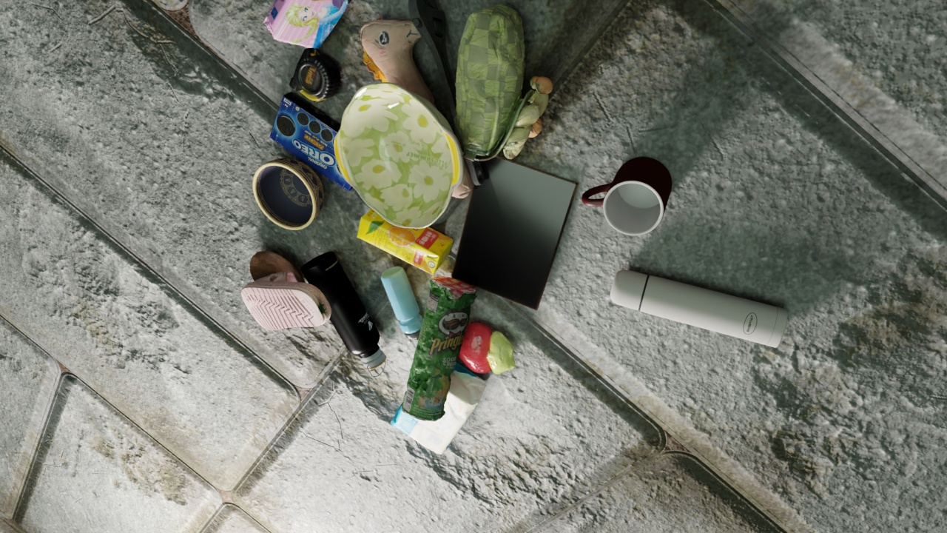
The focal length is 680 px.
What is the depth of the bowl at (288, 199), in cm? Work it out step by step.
Opposite edges: (288, 158), (289, 230)
Physical size across the view ≈ 11.2 cm
Apparent size = √((289 - 288)² + (230 - 158)²) = 72 px
Distance from the camera = focal length × physical size / apparent size = 680 × 11.2 / 72 = 105.8 cm
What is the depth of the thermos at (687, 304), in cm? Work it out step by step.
Opposite edges: (612, 284), (784, 329)
Physical size across the view ≈ 24.0 cm
Apparent size = √((784 - 612)² + (329 - 284)²) = 178 px
Distance from the camera = focal length × physical size / apparent size = 680 × 24.0 / 178 = 91.7 cm
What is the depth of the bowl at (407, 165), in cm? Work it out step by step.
Opposite edges: (397, 85), (398, 226)
Physical size across the view ≈ 18.2 cm
Apparent size = √((398 - 397)² + (226 - 85)²) = 141 px
Distance from the camera = focal length × physical size / apparent size = 680 × 18.2 / 141 = 87.8 cm
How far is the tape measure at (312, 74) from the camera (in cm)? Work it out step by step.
Opposite edges: (328, 54), (307, 99)
Physical size across the view ≈ 7.0 cm
Apparent size = √((328 - 307)² + (99 - 54)²) = 50 px
Distance from the camera = focal length × physical size / apparent size = 680 × 7.0 / 50 = 95.2 cm
